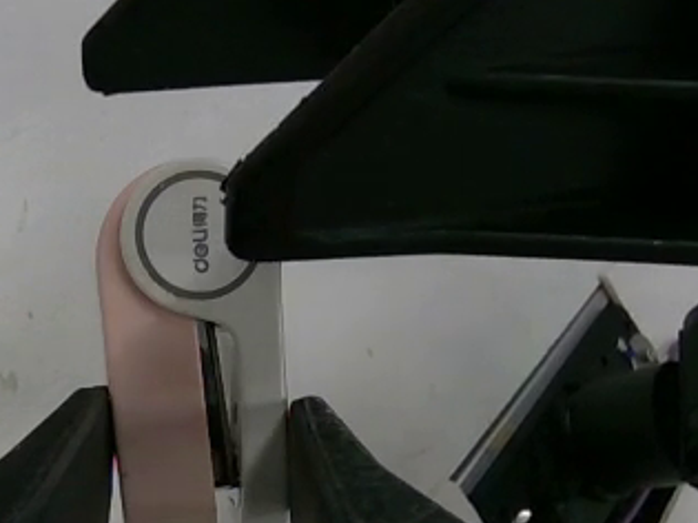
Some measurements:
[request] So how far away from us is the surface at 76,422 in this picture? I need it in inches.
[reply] 4.8 in.
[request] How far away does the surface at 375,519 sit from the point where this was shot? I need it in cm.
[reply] 8.9 cm.
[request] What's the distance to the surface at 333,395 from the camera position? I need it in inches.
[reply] 15.3 in.
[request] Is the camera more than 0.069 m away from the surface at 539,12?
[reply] Yes.
